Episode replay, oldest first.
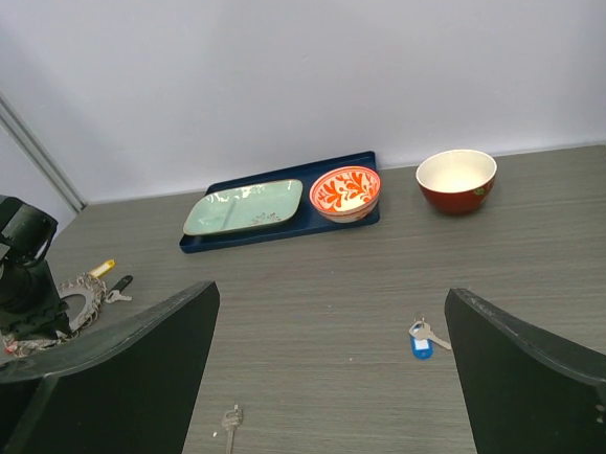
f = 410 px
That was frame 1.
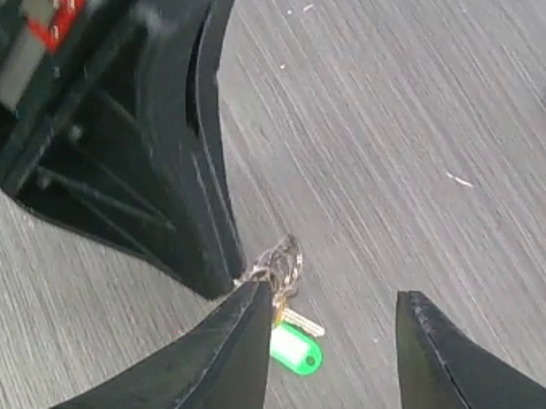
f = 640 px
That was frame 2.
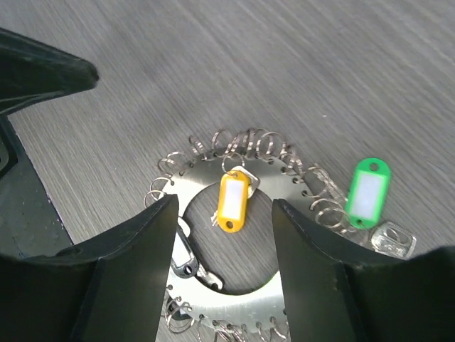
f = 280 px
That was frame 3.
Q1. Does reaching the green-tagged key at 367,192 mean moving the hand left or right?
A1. right

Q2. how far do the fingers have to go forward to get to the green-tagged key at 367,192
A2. 2.5 centimeters

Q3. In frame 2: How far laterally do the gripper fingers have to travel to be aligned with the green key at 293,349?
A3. left by 2.8 centimeters

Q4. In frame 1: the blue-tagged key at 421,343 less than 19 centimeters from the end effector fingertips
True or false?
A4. false

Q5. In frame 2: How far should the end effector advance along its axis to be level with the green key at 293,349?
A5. 11.0 centimeters

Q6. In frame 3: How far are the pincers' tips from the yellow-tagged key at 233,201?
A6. 6.1 centimeters

